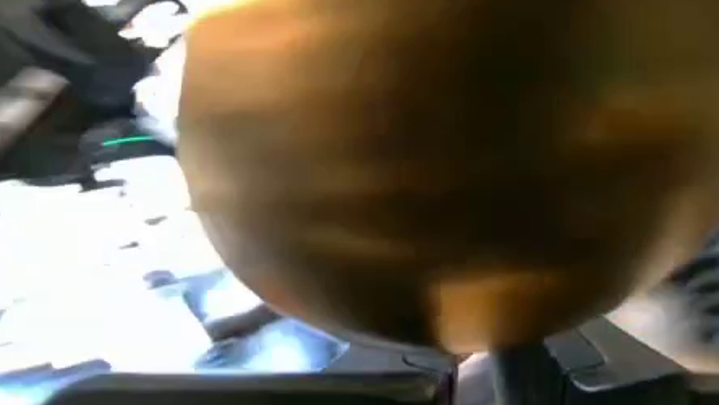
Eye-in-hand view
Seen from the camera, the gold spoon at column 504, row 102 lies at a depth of 6.1 centimeters.
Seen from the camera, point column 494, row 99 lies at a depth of 6.1 centimeters.
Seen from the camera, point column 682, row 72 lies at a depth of 5.9 centimeters.
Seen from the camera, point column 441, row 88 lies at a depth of 6.1 centimeters.
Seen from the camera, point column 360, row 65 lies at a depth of 6.3 centimeters.
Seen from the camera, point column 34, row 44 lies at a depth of 25.2 centimeters.
